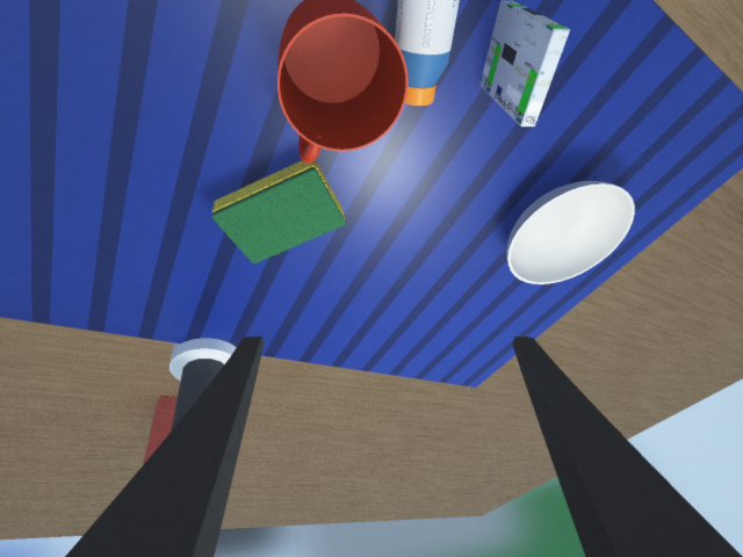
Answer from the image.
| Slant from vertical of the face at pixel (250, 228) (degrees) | 90 |
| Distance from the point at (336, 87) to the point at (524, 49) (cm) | 14.2 |
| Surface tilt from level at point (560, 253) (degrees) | 39 |
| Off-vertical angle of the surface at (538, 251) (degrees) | 60 |
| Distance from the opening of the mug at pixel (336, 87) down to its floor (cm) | 7.5 |
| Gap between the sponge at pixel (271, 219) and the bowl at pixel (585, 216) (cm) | 18.5 |
